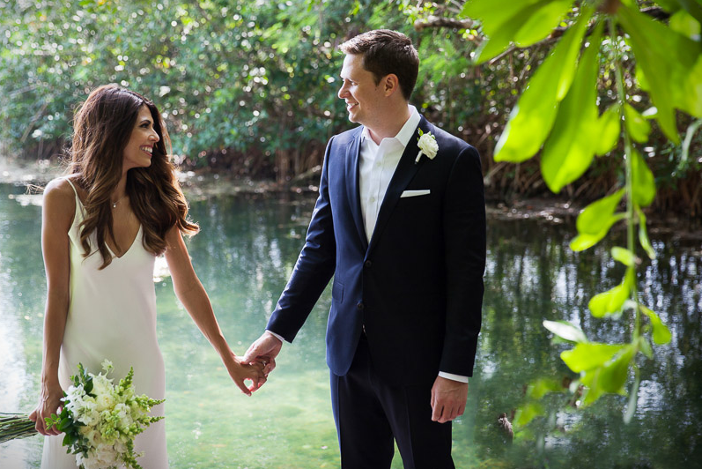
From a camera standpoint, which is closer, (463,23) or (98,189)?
(98,189)

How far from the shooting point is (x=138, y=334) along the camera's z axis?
7.59 feet

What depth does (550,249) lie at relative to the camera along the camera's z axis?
785 centimetres

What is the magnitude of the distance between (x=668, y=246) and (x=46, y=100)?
8549 millimetres

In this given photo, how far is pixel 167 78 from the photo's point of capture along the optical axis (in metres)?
11.1

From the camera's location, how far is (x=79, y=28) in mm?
10511

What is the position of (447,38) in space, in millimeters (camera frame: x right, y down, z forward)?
(893, -1827, 7043)

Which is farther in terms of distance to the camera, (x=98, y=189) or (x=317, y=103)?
(x=317, y=103)

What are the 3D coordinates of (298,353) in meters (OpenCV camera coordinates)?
(-0.34, 0.76, 4.85)

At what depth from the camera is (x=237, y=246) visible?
7.81 metres

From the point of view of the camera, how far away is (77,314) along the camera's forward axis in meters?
2.25

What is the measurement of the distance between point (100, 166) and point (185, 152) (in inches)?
338

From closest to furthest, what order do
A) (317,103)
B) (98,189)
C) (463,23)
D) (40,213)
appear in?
(98,189)
(463,23)
(40,213)
(317,103)

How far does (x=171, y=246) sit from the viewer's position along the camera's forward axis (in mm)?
2408

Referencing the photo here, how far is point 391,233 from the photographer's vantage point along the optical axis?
2.19 m

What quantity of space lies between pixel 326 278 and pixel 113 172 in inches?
30.7

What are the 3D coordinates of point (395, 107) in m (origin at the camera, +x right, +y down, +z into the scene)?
(0.13, -0.38, 2.27)

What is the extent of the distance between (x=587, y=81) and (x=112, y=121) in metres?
1.92

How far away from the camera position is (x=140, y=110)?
230 cm

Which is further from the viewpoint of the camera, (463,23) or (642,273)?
(642,273)

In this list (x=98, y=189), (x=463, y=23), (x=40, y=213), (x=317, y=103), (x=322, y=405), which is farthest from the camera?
(x=317, y=103)

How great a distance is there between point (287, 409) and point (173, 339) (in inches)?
53.7

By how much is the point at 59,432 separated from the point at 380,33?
4.86ft
